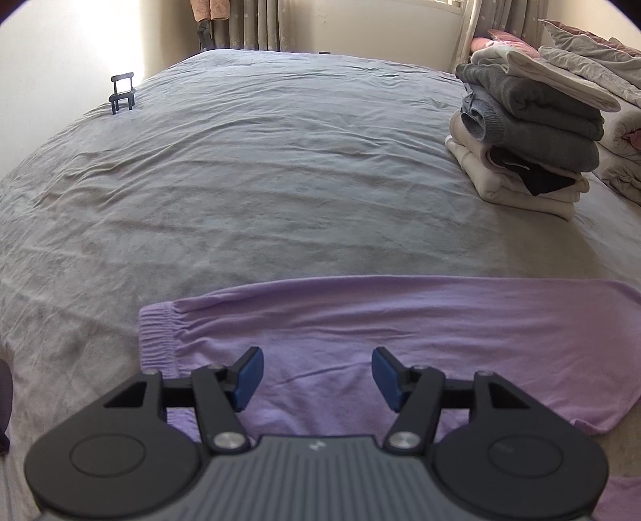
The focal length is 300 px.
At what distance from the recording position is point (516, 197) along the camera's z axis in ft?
1.008

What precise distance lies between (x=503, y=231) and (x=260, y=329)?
10.45 inches

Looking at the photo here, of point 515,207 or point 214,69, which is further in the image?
point 214,69

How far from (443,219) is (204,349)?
0.813ft

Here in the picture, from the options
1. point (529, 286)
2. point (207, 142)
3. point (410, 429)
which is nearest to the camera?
point (410, 429)

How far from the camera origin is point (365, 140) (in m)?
0.391

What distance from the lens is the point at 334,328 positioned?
0.197 metres

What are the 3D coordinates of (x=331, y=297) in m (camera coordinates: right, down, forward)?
(0.011, 0.010, 0.213)

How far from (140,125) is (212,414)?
0.627 meters

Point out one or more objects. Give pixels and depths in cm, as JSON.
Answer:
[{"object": "bed", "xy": [261, 180], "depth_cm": 31.0}, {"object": "small black stand", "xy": [122, 92], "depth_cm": 57.8}]

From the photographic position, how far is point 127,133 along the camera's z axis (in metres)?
0.448

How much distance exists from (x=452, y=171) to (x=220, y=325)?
34.4 cm

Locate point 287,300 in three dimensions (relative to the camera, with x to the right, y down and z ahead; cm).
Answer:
(-2.0, 1.3, 20.7)

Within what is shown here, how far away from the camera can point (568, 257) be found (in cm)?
25.8

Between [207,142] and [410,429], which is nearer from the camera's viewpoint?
[410,429]

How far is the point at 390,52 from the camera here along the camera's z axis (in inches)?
66.25

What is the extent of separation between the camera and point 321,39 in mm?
1711

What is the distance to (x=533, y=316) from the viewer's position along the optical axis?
205 mm
